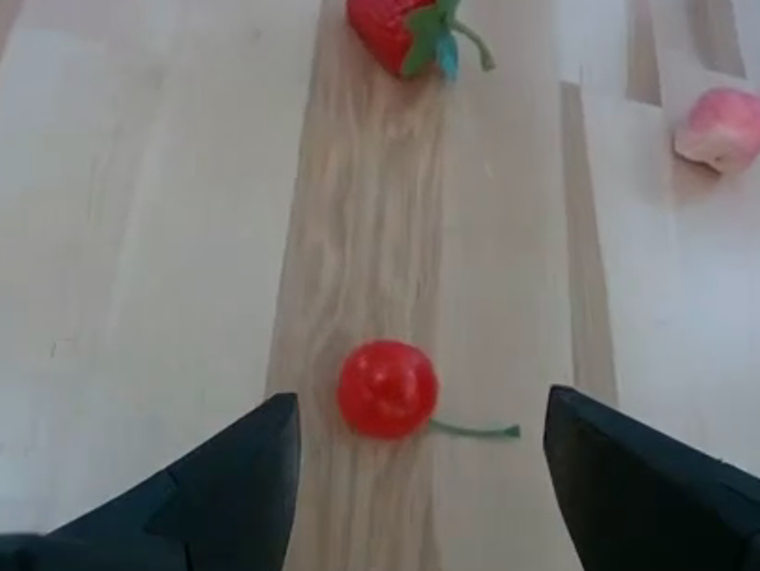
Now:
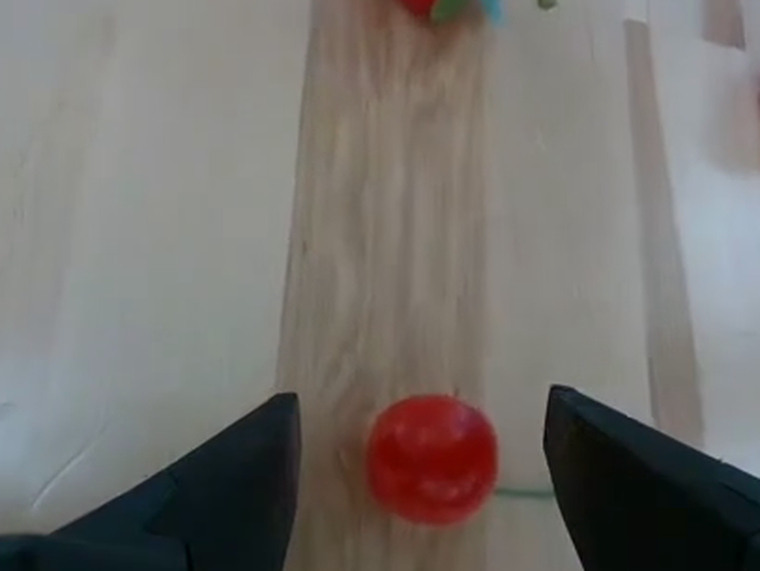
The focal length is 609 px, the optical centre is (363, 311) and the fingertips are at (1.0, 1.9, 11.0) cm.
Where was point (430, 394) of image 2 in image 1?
[389, 341]
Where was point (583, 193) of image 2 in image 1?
[521, 211]
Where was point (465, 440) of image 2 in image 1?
[413, 377]
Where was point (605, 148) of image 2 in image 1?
[541, 178]
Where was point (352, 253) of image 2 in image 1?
[336, 246]
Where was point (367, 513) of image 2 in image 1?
[340, 437]
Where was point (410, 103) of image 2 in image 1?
[386, 139]
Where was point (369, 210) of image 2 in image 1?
[350, 215]
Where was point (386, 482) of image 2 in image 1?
[352, 402]
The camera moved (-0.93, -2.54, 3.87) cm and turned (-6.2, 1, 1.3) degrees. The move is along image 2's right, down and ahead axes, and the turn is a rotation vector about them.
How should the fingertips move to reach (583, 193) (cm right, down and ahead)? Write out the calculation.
Match in image 1: (521, 211)
Lens distortion: small
Without the rotation = (521, 211) rotated by (6.2, -1, -1.3) degrees = (510, 139)
Shift in x = 510 - 583 = -73 px
Pixels from centre = 510 - 363 = 147 px
Depth = (focal length * move right - pixels from centre * move ahead) / shift = (609 * (-0.93) - 147 * 3.87) / (-73) = (-566.37 - 568.89) / (-73) = -1135.26 / (-73) = 15.6 cm
Right of the camera = (x - centre x) * depth / focal length = (583 - 363) * 15.6 / 609 = 5.6 cm
Down from the camera = (y - centre y) * depth / focal length = (193 - 311) * 15.6 / 609 = -3.0 cm
From the fingertips = (right, down, depth) - fingertips = (5.6, -3.0, 15.6) - (1.0, 1.9, 11.0) = (4.6, -4.9, 4.6) cm
If I closed now, would that point be between the fingertips? no
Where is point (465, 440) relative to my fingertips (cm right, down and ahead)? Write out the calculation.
Match in image 1: (413, 377)
Lens distortion: small
Without the rotation = (413, 377) rotated by (6.2, -1, -1.3) degrees = (403, 310)
Shift in y = 310 - 440 = -130 px
Pixels from centre = 310 - 311 = -1 px
Depth = (focal length * move down - pixels from centre * move ahead) / shift = (609 * (-2.54) - (-1) * 3.87) / (-130) = (-1546.86 - (-3.87)) / (-130) = -1542.99 / (-130) = 11.9 cm
Right of the camera = (x - centre x) * depth / focal length = (465 - 363) * 11.9 / 609 = 2.0 cm
Down from the camera = (y - centre y) * depth / focal length = (440 - 311) * 11.9 / 609 = 2.5 cm
From the fingertips = (right, down, depth) - fingertips = (2.0, 2.5, 11.9) - (1.0, 1.9, 11.0) = (1.0, 0.6, 0.9) cm
If I closed now, would that point be between the fingertips? maybe
